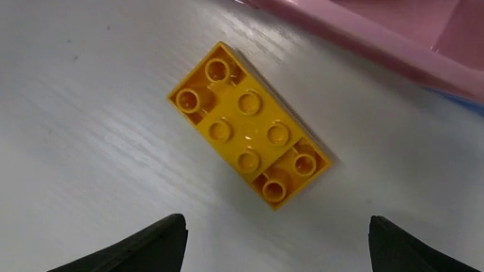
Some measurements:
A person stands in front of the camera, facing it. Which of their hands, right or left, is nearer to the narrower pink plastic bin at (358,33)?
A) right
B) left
B
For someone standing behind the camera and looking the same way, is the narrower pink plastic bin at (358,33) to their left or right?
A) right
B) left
A
